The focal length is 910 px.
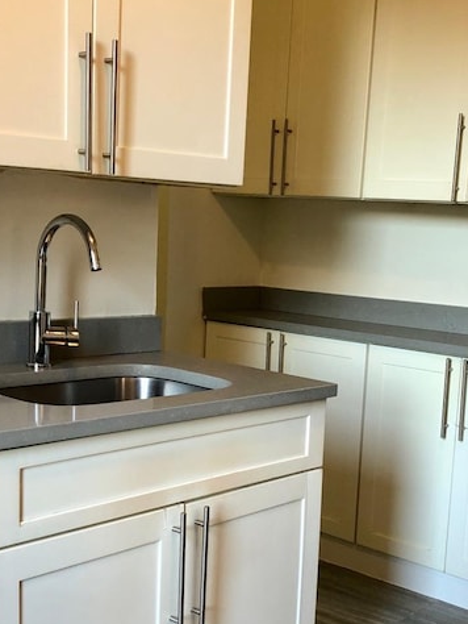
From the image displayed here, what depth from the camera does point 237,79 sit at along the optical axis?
2.16 meters

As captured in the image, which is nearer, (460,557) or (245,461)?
(245,461)

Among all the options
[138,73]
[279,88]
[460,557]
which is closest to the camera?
[138,73]

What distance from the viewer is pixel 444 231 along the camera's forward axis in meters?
3.35

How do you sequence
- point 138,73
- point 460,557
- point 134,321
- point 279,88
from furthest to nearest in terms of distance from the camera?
point 279,88, point 460,557, point 134,321, point 138,73

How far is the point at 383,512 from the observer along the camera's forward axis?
3.12 m

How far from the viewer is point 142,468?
1.70 m

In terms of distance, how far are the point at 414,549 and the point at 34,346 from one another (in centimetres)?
161

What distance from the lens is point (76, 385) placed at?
2.15m

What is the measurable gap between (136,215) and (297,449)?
794 mm

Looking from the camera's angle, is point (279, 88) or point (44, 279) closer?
point (44, 279)

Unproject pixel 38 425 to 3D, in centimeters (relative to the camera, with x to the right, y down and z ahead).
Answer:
(-32, 19, 152)

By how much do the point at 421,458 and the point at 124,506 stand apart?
158cm

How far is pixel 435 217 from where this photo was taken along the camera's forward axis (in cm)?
339

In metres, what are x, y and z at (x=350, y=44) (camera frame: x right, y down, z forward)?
(0.41, -0.94, 3.30)

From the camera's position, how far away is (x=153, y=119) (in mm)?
2010

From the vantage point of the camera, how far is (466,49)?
298 cm

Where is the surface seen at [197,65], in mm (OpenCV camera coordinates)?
(-78, -543, 2082)

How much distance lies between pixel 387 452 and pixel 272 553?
1.19m

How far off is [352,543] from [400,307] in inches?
36.0

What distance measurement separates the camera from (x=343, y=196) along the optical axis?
131 inches

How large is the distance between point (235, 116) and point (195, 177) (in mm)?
183

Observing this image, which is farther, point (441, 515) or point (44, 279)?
point (441, 515)
